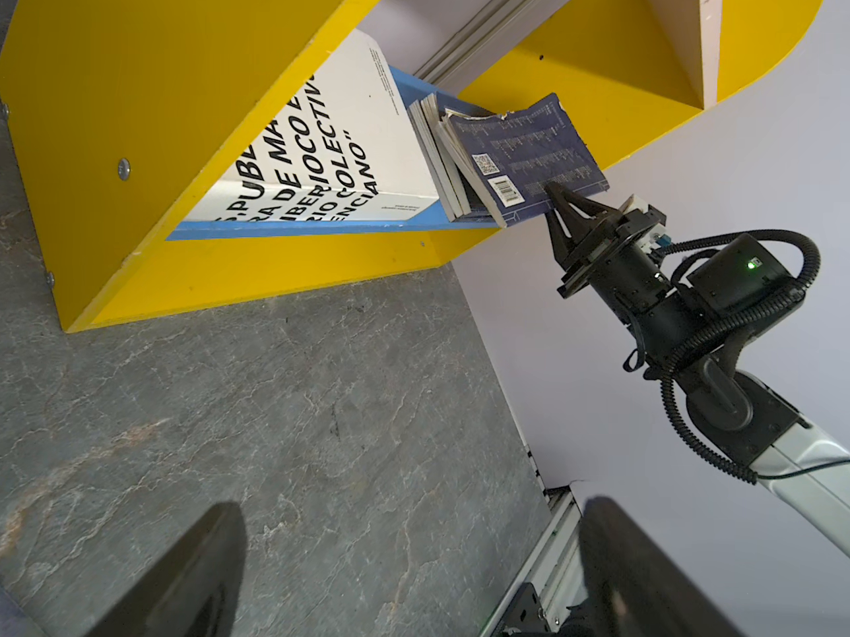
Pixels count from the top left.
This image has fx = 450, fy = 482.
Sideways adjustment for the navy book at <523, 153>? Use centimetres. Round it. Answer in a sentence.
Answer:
That's 13 centimetres to the right.
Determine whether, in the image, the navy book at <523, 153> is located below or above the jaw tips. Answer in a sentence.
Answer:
In the image, the navy book at <523, 153> is above the jaw tips.
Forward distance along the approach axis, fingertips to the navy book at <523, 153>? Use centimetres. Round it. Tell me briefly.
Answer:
Something like 42 centimetres.
